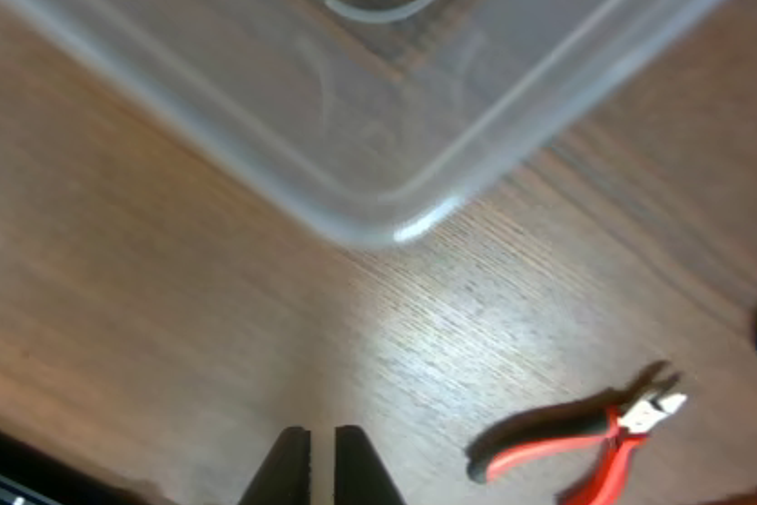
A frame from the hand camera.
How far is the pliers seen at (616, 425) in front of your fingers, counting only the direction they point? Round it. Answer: About 14 centimeters.
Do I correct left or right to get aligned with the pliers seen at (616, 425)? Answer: Right, no doubt.
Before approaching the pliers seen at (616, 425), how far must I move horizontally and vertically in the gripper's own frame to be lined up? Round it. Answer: Move the gripper 14 centimeters to the right and 12 centimeters down.
